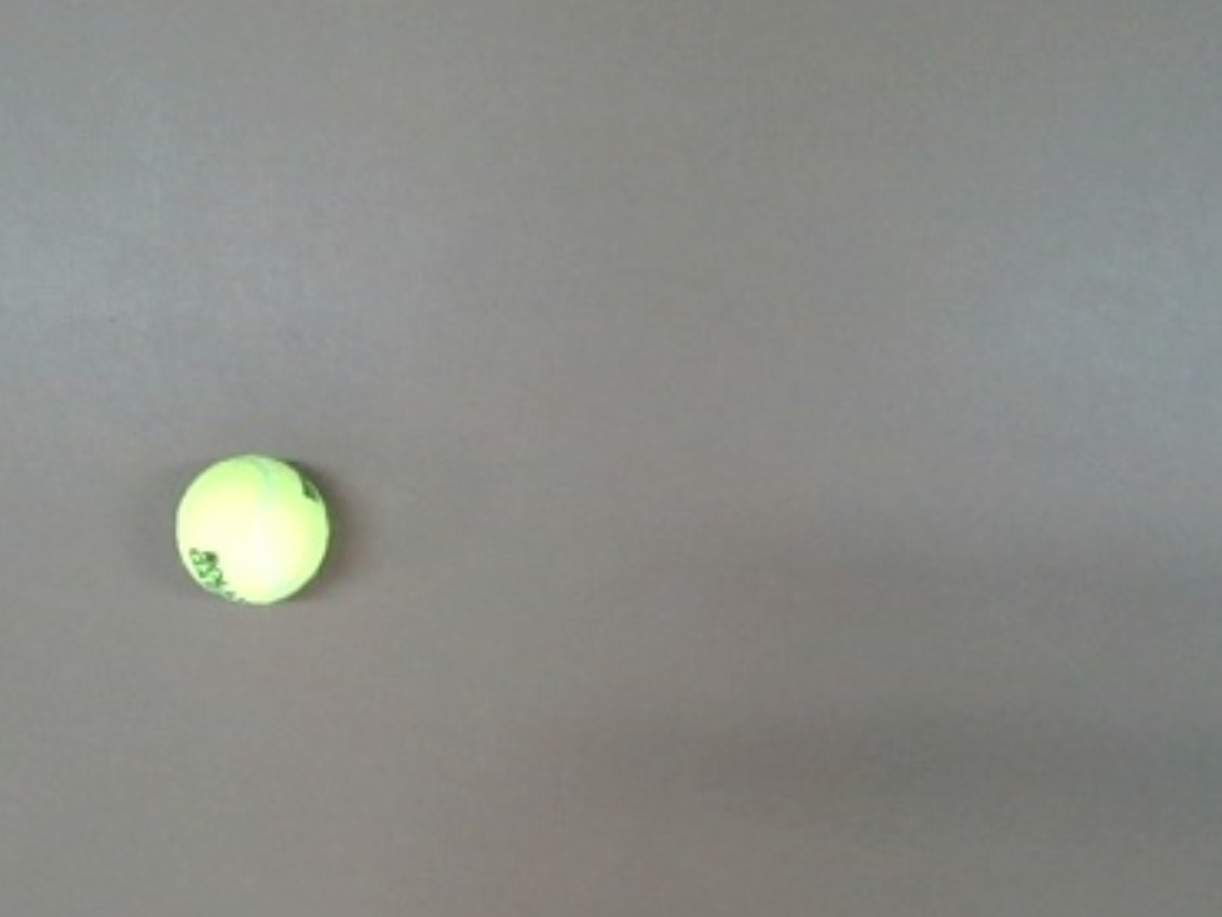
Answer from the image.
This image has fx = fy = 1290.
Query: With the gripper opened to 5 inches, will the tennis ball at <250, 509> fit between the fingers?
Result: Yes
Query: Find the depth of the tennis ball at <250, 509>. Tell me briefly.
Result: The tennis ball at <250, 509> is at a depth of 568 millimeters.
